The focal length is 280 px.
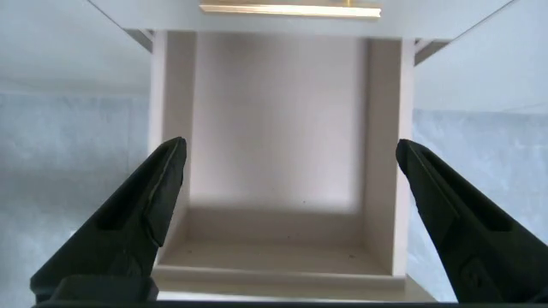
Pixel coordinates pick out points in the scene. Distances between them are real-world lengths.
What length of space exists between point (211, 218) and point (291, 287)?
0.680ft

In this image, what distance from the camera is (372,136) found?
0.49 meters

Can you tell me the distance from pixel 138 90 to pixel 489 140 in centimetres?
101.8

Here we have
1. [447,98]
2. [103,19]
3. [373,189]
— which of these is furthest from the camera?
[447,98]

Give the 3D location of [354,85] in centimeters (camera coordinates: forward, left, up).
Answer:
(51.6, -14.9, 12.7)

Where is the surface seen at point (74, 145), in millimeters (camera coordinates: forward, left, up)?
(879, 631, 25)

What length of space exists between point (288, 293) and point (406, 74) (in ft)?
1.10

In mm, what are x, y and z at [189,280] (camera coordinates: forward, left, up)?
(376, 113, -171)

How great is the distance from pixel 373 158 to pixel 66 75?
0.59 meters

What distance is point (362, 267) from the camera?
0.41 metres

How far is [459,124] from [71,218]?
1262mm

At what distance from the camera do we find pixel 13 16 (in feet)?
0.97

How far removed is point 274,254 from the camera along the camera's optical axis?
1.491 feet

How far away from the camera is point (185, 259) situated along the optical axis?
0.41 metres

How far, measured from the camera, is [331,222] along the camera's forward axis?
1.690ft

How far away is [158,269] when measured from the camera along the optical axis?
1.241ft

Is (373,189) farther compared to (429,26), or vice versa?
(373,189)

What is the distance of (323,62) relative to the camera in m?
0.52

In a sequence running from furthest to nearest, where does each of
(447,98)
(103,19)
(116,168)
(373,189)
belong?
(116,168) > (447,98) > (373,189) > (103,19)

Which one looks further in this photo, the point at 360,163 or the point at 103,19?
the point at 360,163

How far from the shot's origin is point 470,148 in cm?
86.7

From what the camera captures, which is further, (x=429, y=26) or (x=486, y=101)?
(x=486, y=101)

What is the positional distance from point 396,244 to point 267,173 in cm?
24.0
